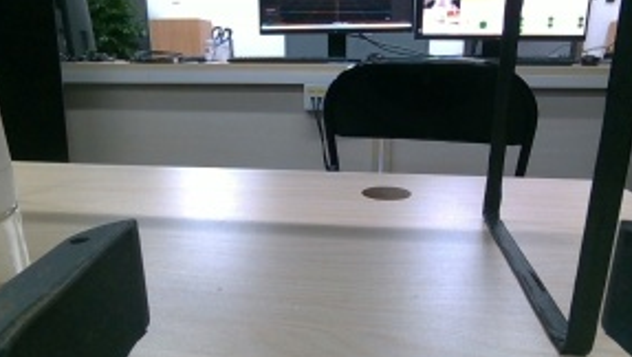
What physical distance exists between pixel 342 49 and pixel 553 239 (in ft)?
5.44

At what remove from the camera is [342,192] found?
1.703 ft

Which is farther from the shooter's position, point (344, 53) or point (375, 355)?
point (344, 53)

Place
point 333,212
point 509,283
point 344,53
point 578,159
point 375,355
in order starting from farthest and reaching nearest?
point 344,53, point 578,159, point 333,212, point 509,283, point 375,355

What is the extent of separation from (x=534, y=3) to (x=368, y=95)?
3.526 feet

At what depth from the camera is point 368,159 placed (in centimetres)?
161.8

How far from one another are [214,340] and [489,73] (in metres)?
0.80

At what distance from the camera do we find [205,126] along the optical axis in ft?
5.51

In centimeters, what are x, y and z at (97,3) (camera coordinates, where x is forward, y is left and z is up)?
(373.2, 164.5, 131.9)

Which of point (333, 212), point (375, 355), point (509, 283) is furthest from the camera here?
point (333, 212)

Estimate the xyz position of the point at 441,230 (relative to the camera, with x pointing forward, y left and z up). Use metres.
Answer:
(0.413, -0.109, -0.045)

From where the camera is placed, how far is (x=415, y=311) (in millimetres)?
282

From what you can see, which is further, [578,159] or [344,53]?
[344,53]

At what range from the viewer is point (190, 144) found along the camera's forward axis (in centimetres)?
170.3

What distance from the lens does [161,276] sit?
326 millimetres

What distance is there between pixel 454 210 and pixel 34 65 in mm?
1389

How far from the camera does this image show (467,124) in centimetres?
94.2

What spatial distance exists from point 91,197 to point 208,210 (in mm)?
138

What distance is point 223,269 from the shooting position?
0.34 metres

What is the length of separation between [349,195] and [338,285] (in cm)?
20.9

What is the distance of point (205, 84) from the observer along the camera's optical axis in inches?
64.73

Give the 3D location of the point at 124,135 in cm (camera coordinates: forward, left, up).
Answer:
(172.6, 67.7, 15.0)

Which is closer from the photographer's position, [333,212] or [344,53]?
[333,212]
